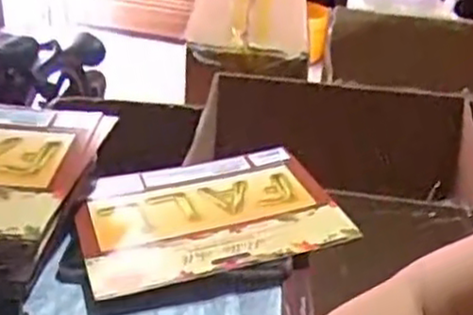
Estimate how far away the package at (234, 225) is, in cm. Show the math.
Endpoints: (84, 265), (339, 206)
Actual span ≈ 20.6 cm
Span in pixels = √((339 - 84)² + (265 - 206)²) = 262 px
Focal length ≈ 740 px
Distance = focal length · actual span / span in pixels = 740 · 20.6 / 262 = 58.2 cm
